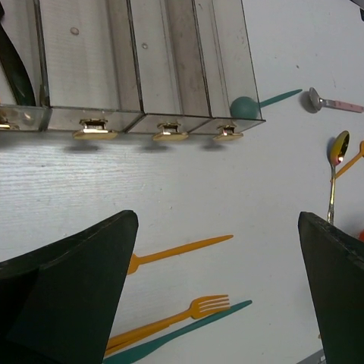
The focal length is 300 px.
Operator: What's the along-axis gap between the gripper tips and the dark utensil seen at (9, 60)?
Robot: 7 in
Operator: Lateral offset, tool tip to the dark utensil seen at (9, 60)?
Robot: Left by 8 in
